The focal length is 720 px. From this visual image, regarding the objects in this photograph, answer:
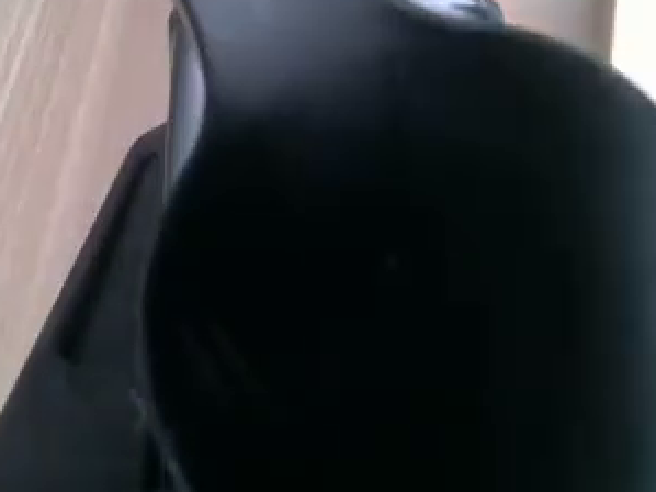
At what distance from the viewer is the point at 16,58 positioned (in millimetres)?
290

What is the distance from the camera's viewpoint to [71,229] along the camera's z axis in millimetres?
348

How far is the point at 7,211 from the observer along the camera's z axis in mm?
301

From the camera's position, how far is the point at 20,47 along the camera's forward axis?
0.29 m

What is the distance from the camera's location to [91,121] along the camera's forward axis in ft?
1.14
